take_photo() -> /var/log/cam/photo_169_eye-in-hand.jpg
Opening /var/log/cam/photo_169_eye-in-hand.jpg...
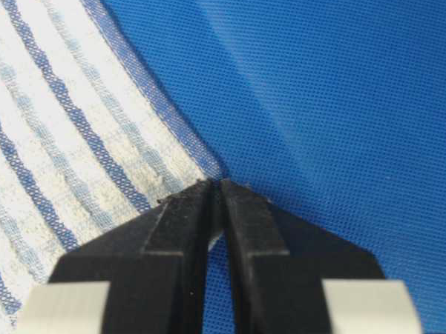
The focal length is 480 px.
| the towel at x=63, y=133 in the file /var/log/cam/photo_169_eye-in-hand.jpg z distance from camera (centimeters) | 15.0 |
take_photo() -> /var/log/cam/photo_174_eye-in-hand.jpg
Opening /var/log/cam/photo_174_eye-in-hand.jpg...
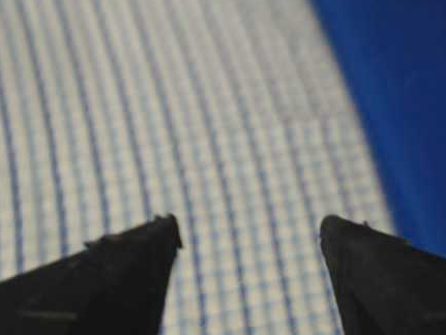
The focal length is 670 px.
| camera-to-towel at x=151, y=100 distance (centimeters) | 47.3 |
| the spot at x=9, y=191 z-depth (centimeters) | 42.9 |
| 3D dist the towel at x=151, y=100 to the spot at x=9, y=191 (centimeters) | 11.4 |
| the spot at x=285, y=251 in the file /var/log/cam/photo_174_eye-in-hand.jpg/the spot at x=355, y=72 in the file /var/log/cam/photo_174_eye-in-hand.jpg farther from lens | spot at x=355, y=72 in the file /var/log/cam/photo_174_eye-in-hand.jpg |
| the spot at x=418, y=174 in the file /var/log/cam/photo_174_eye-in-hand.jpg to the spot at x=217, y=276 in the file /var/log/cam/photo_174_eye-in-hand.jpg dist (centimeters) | 15.9 |
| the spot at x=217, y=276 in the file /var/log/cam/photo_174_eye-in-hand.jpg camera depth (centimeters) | 41.5 |
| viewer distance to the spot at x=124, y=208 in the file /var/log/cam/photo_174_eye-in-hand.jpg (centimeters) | 43.1 |
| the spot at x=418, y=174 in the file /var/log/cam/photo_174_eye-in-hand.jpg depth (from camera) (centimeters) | 46.2 |
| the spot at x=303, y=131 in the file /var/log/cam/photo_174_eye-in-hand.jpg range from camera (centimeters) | 47.2 |
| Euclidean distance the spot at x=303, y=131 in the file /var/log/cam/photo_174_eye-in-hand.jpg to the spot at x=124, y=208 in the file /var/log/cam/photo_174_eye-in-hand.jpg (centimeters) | 13.6 |
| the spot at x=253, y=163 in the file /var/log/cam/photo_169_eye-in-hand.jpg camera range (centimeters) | 15.2 |
